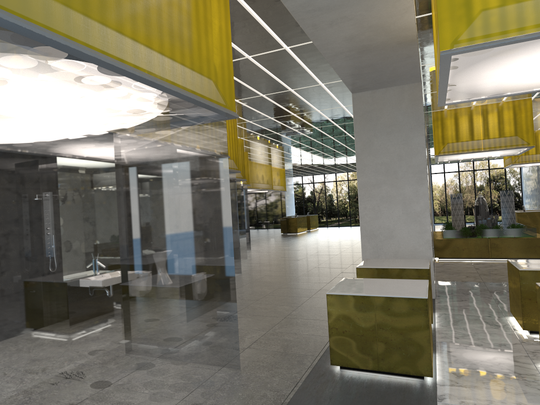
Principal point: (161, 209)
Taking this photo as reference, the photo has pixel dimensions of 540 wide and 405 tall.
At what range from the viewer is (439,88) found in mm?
6893

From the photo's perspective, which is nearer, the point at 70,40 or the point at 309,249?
the point at 70,40

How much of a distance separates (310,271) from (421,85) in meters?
7.90

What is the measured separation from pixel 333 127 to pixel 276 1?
45.8 ft

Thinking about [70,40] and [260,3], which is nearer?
[70,40]

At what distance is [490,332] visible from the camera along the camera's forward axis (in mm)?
8082

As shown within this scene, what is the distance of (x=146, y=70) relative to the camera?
15.7ft

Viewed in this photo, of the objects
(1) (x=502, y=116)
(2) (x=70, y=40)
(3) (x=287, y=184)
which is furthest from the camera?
(3) (x=287, y=184)

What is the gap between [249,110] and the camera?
1576 centimetres

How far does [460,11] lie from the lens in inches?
204

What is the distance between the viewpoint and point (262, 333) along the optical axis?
880 centimetres

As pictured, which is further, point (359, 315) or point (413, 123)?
point (413, 123)

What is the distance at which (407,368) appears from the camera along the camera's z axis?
19.9ft

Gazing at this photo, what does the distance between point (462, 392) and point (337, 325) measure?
1.63 metres

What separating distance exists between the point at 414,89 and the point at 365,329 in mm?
7601

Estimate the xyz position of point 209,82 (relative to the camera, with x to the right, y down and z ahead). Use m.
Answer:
(0.67, -1.73, 6.16)

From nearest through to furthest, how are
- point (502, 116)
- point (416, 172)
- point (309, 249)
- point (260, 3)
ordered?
point (260, 3) → point (416, 172) → point (502, 116) → point (309, 249)

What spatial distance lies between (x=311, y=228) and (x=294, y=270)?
3017 cm

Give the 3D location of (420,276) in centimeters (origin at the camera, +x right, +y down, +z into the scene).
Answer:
(494, 127, 856)

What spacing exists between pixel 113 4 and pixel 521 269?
26.6 feet

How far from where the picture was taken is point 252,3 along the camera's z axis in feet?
24.9

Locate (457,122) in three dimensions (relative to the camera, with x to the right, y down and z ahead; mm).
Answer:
(11453, -3358, 17316)

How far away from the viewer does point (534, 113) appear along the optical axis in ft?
63.5
